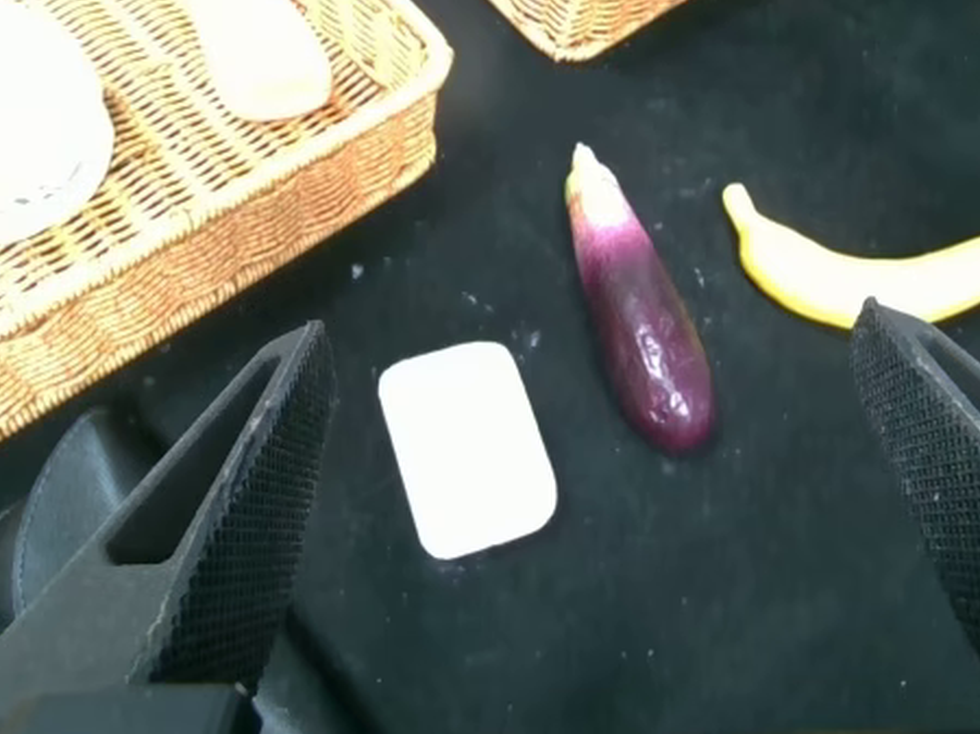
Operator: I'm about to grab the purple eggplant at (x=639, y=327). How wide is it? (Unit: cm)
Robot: 4.2 centimeters.
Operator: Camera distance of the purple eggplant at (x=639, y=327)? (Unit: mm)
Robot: 317 millimeters.
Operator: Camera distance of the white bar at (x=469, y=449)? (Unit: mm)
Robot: 292 millimeters.
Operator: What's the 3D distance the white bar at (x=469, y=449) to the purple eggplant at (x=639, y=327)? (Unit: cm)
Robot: 9.3 centimeters.
